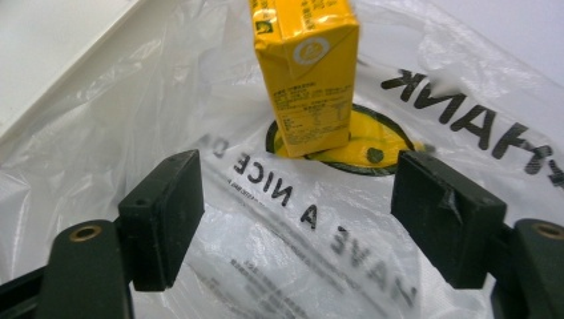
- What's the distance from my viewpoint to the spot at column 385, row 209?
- 17.9 cm
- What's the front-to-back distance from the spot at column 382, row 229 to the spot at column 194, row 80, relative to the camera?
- 3.9 cm
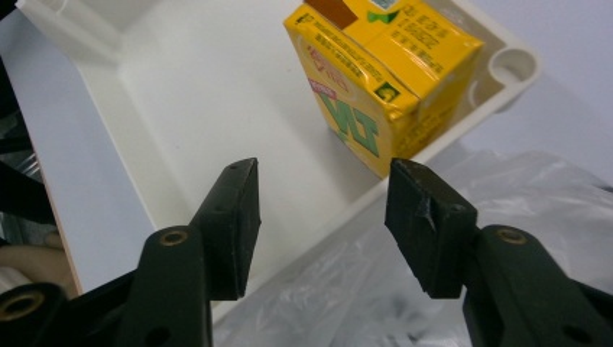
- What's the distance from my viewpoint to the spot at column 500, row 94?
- 12.3 cm
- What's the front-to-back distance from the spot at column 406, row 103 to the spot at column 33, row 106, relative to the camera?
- 21.0 cm
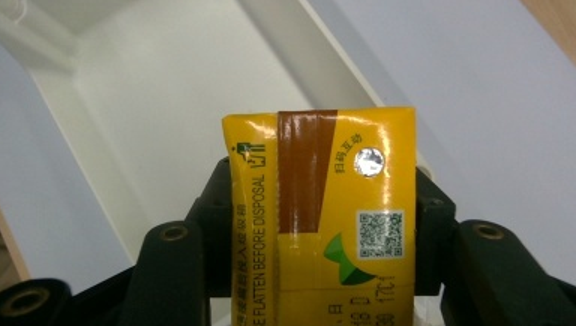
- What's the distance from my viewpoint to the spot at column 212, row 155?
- 28.4 cm
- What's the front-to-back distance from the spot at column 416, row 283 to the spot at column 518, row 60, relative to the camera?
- 20.9 cm
